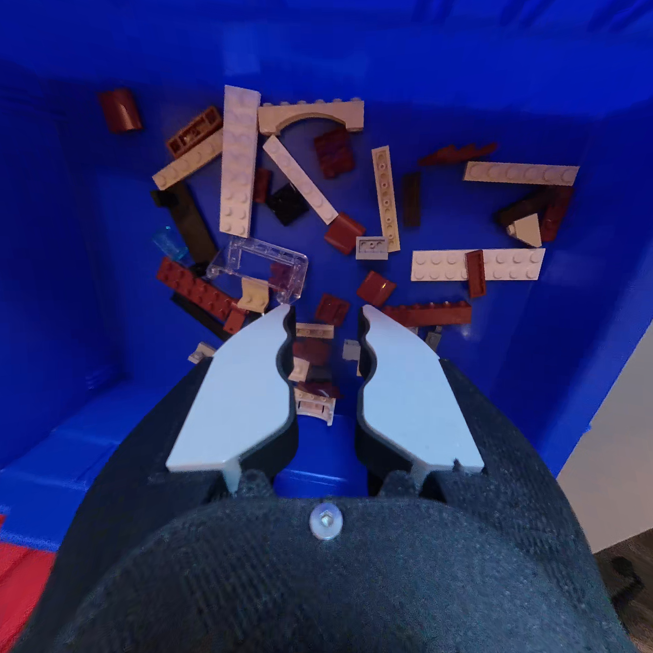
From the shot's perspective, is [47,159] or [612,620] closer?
[612,620]

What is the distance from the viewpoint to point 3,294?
0.460 ft

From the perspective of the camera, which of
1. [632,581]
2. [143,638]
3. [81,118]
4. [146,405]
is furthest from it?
[632,581]

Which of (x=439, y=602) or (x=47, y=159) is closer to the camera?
(x=439, y=602)

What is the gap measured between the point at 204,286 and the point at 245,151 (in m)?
0.08

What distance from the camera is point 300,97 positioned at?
0.419 feet

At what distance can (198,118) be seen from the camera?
0.14 meters

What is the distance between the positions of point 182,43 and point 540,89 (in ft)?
0.43

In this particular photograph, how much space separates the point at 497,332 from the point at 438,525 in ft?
0.47

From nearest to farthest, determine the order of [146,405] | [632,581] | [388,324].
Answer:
1. [388,324]
2. [146,405]
3. [632,581]

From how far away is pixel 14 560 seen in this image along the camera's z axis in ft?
0.68

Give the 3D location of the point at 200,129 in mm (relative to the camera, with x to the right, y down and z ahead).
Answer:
(-62, -98, 141)

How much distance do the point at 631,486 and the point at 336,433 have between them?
0.21 metres

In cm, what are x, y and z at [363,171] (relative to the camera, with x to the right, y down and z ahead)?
(1.9, -7.7, 14.0)

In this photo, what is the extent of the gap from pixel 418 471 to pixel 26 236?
0.21 metres

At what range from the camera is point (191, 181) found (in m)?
0.15

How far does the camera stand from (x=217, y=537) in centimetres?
4.7

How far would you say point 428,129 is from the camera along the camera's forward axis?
0.425 feet

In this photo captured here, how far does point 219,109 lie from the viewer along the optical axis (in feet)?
0.45

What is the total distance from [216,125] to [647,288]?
0.19m

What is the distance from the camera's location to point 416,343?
0.10m

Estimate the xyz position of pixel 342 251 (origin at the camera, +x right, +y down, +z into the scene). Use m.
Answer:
(0.009, -0.040, 0.152)

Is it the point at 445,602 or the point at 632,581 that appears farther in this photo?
the point at 632,581
